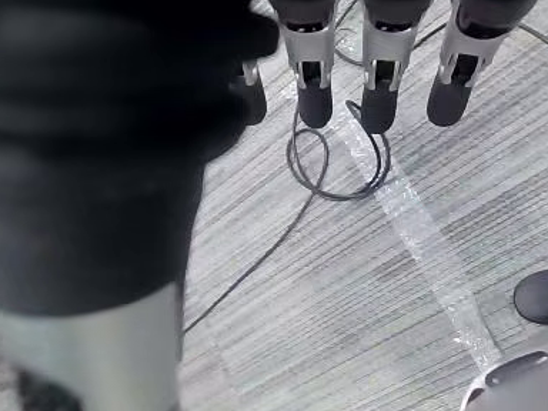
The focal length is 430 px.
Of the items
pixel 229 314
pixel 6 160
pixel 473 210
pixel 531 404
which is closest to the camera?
pixel 6 160

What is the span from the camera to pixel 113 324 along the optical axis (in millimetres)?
67

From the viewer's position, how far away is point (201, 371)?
0.843 metres

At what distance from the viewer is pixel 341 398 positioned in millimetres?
675

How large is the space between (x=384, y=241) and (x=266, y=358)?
30.3 cm

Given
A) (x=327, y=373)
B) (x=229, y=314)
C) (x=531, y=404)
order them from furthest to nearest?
(x=229, y=314) > (x=327, y=373) > (x=531, y=404)

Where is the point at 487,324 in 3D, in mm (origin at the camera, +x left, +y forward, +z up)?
(-291, 565, -163)

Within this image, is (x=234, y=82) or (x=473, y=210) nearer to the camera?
(x=234, y=82)

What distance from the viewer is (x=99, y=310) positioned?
0.213 feet

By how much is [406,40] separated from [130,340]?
12.0 centimetres

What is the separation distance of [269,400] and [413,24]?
0.740 metres

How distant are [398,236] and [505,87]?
0.831ft

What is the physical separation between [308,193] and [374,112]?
1.736 ft

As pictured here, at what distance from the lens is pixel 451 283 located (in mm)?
591

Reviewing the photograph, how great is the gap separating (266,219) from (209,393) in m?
0.358

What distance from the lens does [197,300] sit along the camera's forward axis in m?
0.848

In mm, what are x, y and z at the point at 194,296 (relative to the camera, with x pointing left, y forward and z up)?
(152, 853, -176)

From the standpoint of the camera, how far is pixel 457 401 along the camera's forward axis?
582 millimetres

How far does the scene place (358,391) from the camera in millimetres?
660

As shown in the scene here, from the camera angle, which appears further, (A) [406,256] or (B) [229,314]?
(B) [229,314]

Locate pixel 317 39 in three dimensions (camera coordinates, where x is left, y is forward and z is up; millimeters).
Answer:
(-14, 137, 53)

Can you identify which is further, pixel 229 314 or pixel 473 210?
pixel 229 314

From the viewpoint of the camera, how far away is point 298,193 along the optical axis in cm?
72.4
